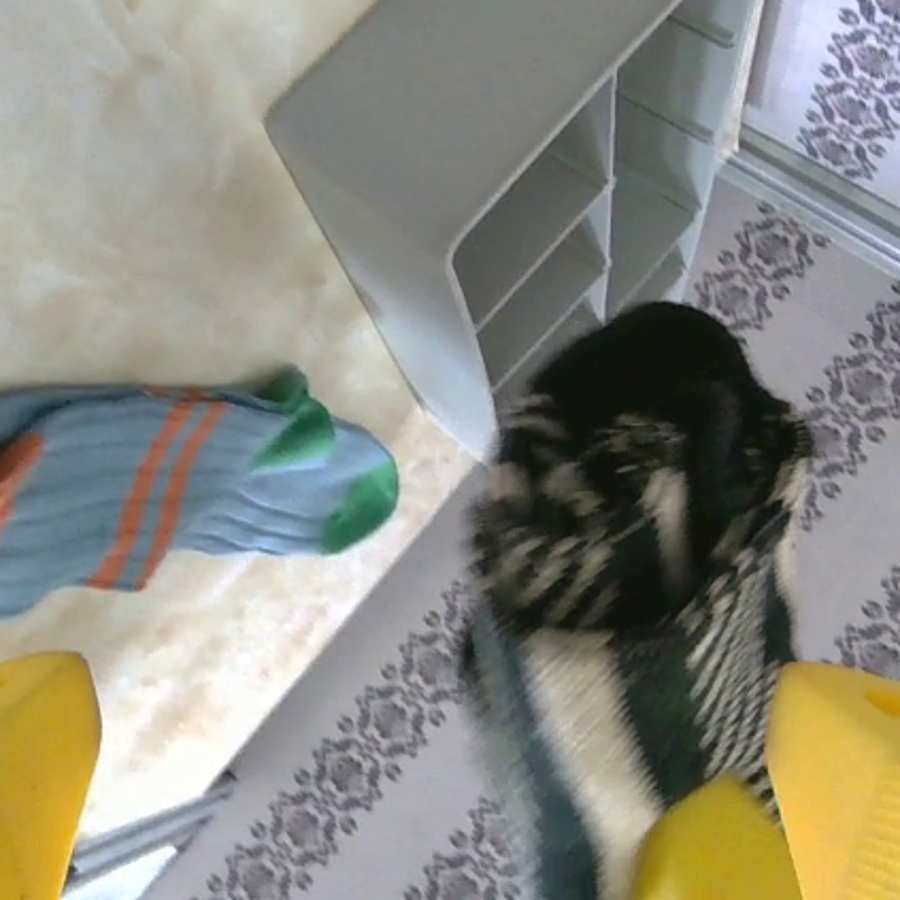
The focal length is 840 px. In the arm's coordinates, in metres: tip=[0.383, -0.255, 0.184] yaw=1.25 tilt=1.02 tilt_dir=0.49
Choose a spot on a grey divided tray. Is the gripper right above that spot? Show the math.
Grey divided tray: at (462, 115)
Where the gripper would land: left of the picture
Offset right in the picture ≈ 0.134 m
Offset up in the picture ≈ -0.073 m
Picture right, in the arm's axes = (cos(yaw), sin(yaw)) = (cos(1.25), sin(1.25)) = (0.315, 0.949)
Picture up, in the arm's axes = (-sin(yaw), cos(yaw)) = (-0.949, 0.315)
Move = offset right × picture right + offset up × picture up = 0.134 × (0.315, 0.949) + (-0.073) × (-0.949, 0.315) = (0.111, 0.104) m
Goal = tip + move = (0.383, -0.255) + (0.111, 0.104) = (0.494, -0.151) m
Length of the move = √(0.111² + 0.104²) = 0.152 m
Lined up (within 0.02 m)? 0.152 ≥ 0.02, so no
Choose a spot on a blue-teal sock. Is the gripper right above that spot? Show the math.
Blue-teal sock: at (124, 505)
Where the gripper would land: left of the picture
Offset right in the picture ≈ 0.000 m
Offset up in the picture ≈ -0.196 m
Picture right, in the arm's axes = (cos(yaw), sin(yaw)) = (cos(1.25), sin(1.25)) = (0.315, 0.949)
Picture up, in the arm's axes = (-sin(yaw), cos(yaw)) = (-0.949, 0.315)
Move = offset right × picture right + offset up × picture up = 0.000 × (0.315, 0.949) + (-0.196) × (-0.949, 0.315) = (0.186, -0.062) m
Goal = tip + move = (0.383, -0.255) + (0.186, -0.062) = (0.569, -0.317) m
Length of the move = √(0.186² + (-0.062)²) = 0.196 m
Lined up (within 0.02 m)? 0.196 ≥ 0.02, so no
